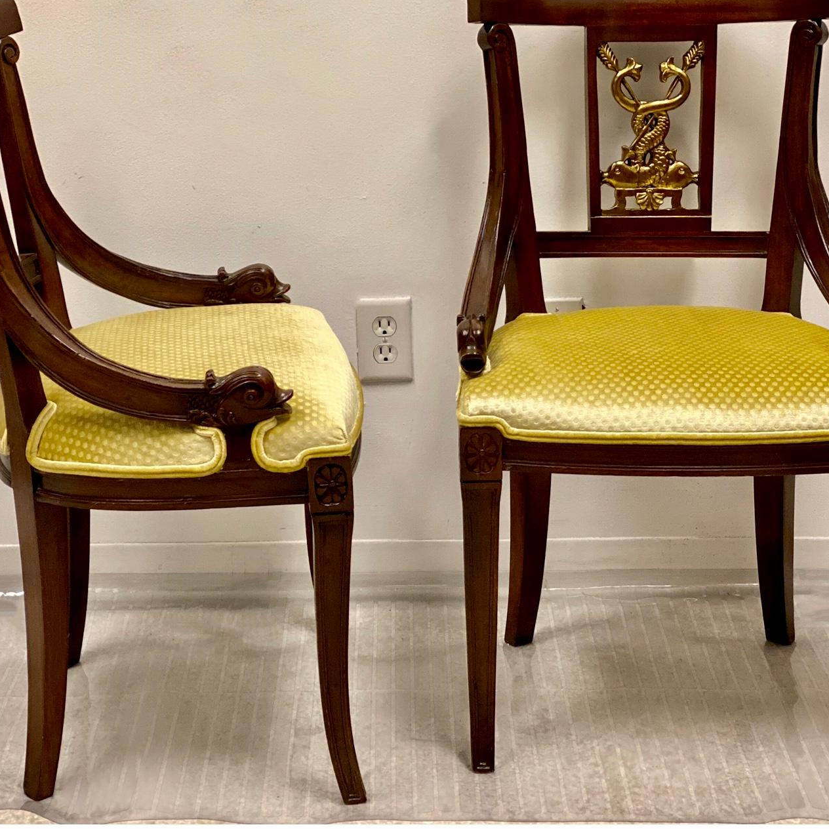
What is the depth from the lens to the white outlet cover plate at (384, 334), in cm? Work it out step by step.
Edge pixels: (382, 297), (386, 383)
Actual span across the line of sight ≈ 12.8 cm
Apparent span = √((386 - 382)² + (383 - 297)²) = 86 px
Focal length ≈ 1150 px
Distance from the camera = focal length × actual span / apparent span = 1150 × 12.8 / 86 = 171.2 cm
